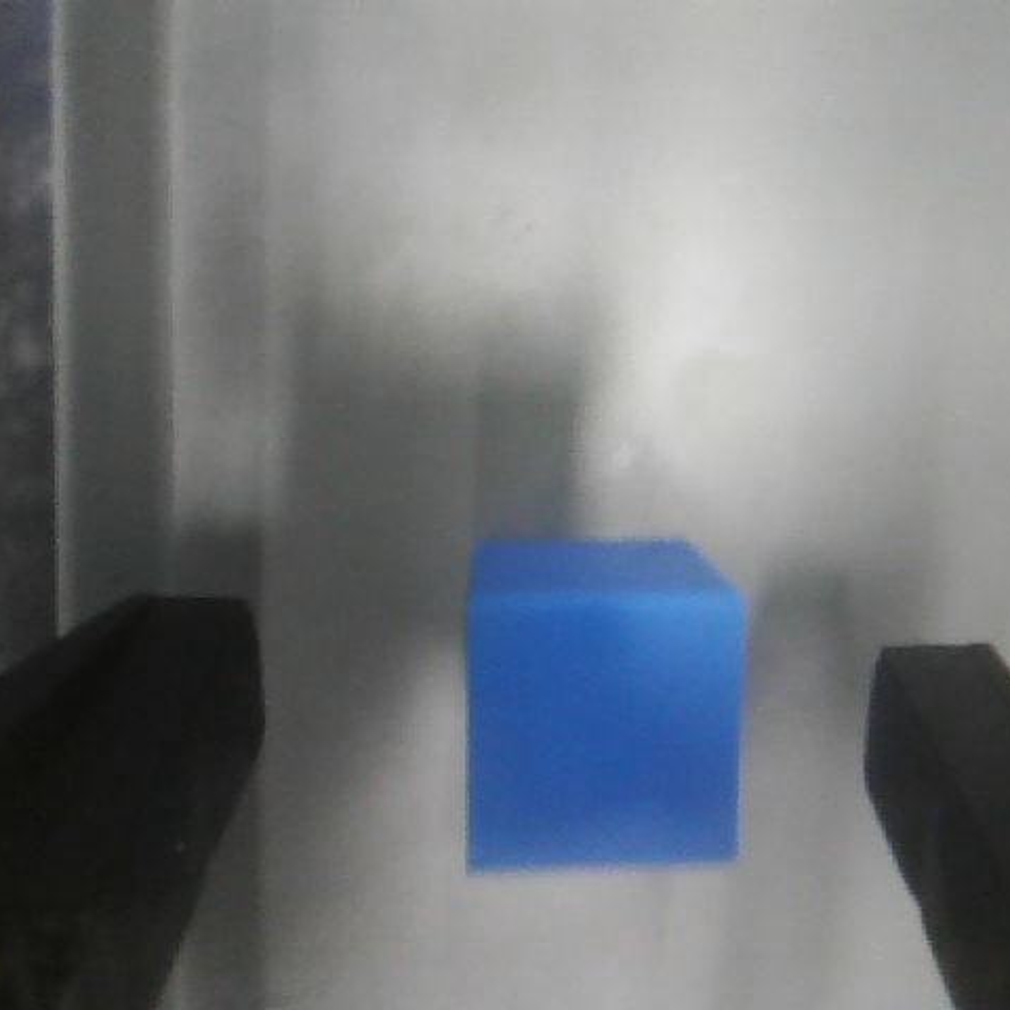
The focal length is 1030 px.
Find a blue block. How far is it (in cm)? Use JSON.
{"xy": [607, 642], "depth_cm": 12.9}
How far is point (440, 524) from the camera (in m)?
0.16
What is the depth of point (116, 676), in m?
0.10
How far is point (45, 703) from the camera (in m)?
0.09
